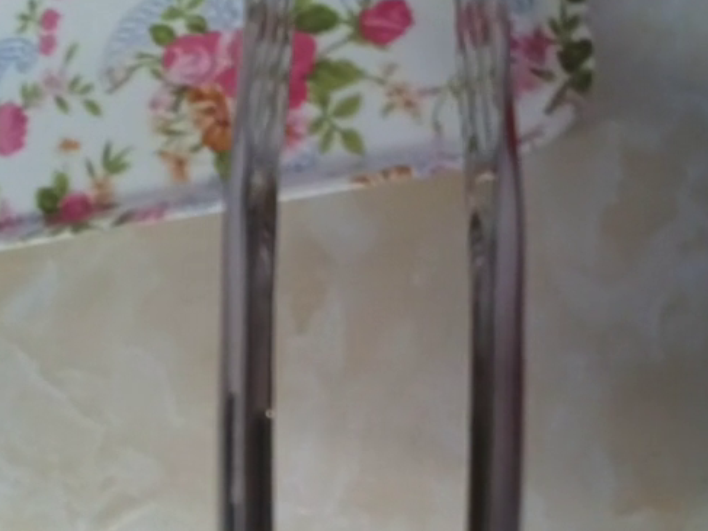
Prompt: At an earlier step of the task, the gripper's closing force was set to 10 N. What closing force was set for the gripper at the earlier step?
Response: 10 N

Prompt: Of the flowered tray @ (83, 76) and point (617, 85), which sits deeper in the scene?
Response: The flowered tray @ (83, 76)

Prompt: How far is the flowered tray @ (83, 76) away from the beige marbled tabletop @ (69, 441) in cm?
Response: 9.9 cm

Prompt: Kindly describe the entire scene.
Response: A beige surface with a marbled pattern fills most of the view, and a white item printed with pink flowers and green leaves lies across the upper part. Two shiny, silver-coloured prongs extend upwards from the lower edge and overlap the floral item. The image is somewhat blurred.

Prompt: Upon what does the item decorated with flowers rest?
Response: On a beige marbled surface

Prompt: The beige marbled tabletop @ (69, 441) — depth in cm?
Response: 18.8 cm

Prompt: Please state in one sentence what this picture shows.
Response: The picture shows two metallic, fork-like gripper prongs extending over a pale surface towards a white item with a floral pattern.

